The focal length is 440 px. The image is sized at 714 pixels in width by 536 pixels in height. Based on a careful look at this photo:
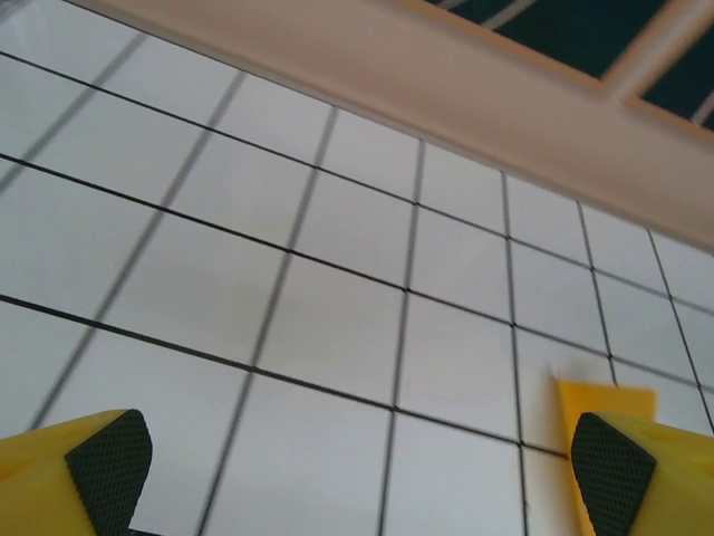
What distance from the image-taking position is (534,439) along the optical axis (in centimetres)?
32.4

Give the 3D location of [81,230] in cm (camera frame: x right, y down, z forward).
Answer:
(-18.7, -2.7, 30.0)

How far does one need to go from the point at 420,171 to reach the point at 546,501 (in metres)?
0.306

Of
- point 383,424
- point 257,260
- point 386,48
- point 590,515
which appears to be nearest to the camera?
point 590,515

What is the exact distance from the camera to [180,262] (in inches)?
12.21

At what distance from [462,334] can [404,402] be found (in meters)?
0.081

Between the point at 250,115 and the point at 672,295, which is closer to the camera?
the point at 250,115

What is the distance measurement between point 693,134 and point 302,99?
41.5 centimetres

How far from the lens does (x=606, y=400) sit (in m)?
0.329

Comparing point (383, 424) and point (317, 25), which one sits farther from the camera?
point (317, 25)

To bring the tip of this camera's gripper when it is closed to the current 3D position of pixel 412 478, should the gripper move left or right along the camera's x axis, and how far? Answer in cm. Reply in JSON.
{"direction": "right", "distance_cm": 3.5}

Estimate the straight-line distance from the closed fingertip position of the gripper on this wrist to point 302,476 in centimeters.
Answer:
19.1

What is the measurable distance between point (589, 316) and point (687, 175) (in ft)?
0.795

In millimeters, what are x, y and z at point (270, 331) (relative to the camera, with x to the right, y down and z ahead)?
(-58, 42, 304)

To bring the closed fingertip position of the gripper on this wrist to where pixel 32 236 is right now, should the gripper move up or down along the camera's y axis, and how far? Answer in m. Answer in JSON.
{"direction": "up", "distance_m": 0.057}

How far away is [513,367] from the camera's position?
1.158ft

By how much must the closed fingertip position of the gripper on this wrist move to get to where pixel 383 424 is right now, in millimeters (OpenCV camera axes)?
(17, 68, 199)

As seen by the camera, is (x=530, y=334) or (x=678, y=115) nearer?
(x=530, y=334)

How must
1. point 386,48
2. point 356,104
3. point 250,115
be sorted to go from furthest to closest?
point 356,104, point 386,48, point 250,115

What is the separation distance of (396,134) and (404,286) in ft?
0.630

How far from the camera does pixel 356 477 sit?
270 mm

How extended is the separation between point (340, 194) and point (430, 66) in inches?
6.99

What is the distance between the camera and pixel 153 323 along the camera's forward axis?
28.2cm

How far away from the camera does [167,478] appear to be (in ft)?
0.782

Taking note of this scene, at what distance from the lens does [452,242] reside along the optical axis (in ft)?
1.339

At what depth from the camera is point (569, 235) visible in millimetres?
471

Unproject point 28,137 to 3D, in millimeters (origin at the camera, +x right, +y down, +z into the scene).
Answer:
(-244, -99, 326)
